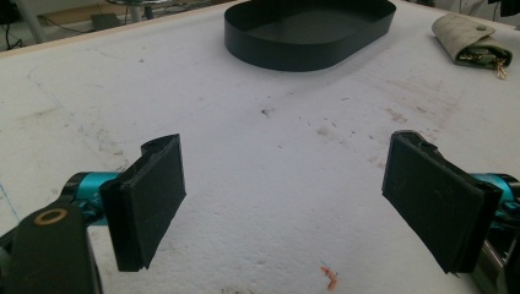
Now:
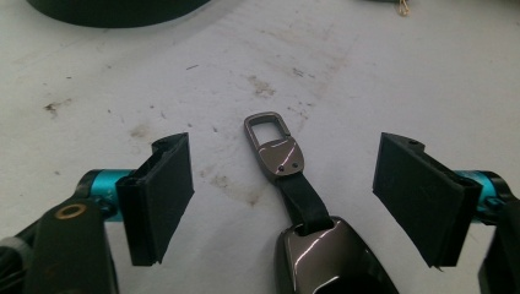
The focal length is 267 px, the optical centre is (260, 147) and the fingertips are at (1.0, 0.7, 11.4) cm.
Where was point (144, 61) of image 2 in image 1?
[312, 92]
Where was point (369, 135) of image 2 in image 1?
[487, 155]
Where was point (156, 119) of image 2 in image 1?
[330, 126]
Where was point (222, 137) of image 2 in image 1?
[377, 142]
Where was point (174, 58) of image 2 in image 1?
[331, 92]
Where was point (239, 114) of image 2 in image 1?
[385, 130]
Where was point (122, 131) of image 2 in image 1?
[311, 130]
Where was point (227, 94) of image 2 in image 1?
[374, 118]
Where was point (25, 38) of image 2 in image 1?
[235, 73]
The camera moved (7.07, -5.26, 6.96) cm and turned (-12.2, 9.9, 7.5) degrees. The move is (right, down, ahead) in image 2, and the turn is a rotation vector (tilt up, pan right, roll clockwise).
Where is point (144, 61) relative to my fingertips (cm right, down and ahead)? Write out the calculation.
Same point in image 1: (312, 92)
Lens distortion: small
With the camera's turn undone = (312, 92) rotated by (12.2, -9.9, -7.5) degrees = (255, 27)
Disparity in x = 255 - 144 = 111 px
Pixels from centre = 255 - 260 = -5 px
Depth = (focal length * move right - pixels from centre * move ahead) / disparity = (267 * 7.07 - (-5) * 6.96) / 111 = (1887.69 - (-34.8)) / 111 = 1922.49 / 111 = 17.3 cm
Right of the camera = (x - centre x) * depth / focal length = (144 - 260) * 17.3 / 267 = -7.5 cm
Down from the camera = (y - centre y) * depth / focal length = (61 - 147) * 17.3 / 267 = -5.6 cm
From the fingertips = (right, down, depth) - fingertips = (-7.5, -5.6, 17.3) - (1.0, 0.7, 11.4) = (-8.5, -6.3, 5.9) cm
Is that point where the fingertips would close? no
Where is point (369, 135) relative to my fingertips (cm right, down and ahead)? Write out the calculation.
Same point in image 1: (487, 155)
Lens distortion: small
With the camera's turn undone = (487, 155) rotated by (12.2, -9.9, -7.5) degrees = (417, 76)
Disparity in y = 76 - 135 = -59 px
Pixels from centre = 76 - 147 = -71 px
Depth = (focal length * move down - pixels from centre * move ahead) / disparity = (267 * (-5.26) - (-71) * 6.96) / (-59) = (-1404.42 - (-494.16)) / (-59) = -910.26 / (-59) = 15.4 cm
Right of the camera = (x - centre x) * depth / focal length = (369 - 260) * 15.4 / 267 = 6.3 cm
Down from the camera = (y - centre y) * depth / focal length = (135 - 147) * 15.4 / 267 = -0.7 cm
From the fingertips = (right, down, depth) - fingertips = (6.3, -0.7, 15.4) - (1.0, 0.7, 11.4) = (5.3, -1.4, 4.0) cm
Is that point where the fingertips would close? no
